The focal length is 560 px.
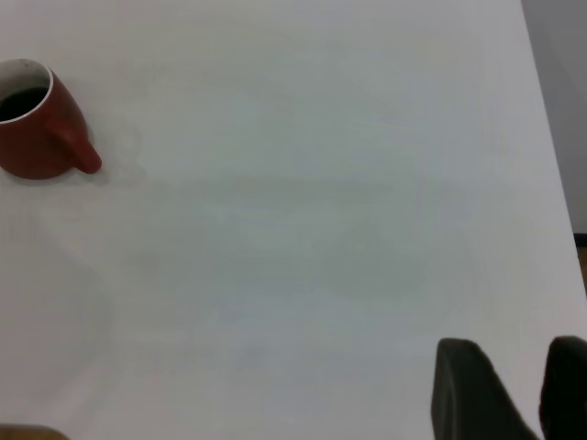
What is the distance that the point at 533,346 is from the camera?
488 millimetres

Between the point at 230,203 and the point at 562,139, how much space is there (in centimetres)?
63.1

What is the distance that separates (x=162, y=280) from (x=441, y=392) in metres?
0.434

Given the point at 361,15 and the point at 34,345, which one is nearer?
the point at 34,345

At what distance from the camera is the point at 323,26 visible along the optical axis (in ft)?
2.220

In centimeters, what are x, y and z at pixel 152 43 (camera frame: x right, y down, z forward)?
(-15.9, -21.3, 65.9)

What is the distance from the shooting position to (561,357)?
0.123 metres

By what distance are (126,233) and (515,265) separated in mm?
369

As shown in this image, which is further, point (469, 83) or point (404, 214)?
point (469, 83)

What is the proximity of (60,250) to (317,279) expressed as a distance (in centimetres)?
24.3

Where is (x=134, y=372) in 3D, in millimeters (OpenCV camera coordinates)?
(-130, 125, 473)

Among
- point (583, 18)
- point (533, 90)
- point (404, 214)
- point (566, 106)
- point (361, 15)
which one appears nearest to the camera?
point (404, 214)

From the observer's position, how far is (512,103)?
0.621 meters

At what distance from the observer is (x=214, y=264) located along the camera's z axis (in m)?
0.522

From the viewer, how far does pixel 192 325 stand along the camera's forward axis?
19.39 inches

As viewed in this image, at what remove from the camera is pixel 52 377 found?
0.471 m

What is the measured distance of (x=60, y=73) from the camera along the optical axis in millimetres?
634

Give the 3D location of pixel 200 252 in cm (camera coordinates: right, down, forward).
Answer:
(-8.3, 2.6, 52.8)

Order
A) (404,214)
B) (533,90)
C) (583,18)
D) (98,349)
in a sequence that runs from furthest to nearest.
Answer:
(583,18)
(533,90)
(404,214)
(98,349)

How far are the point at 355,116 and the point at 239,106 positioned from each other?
0.127 metres

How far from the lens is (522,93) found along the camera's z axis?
62.8 cm

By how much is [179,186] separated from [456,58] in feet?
1.161

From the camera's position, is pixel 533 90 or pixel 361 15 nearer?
pixel 533 90
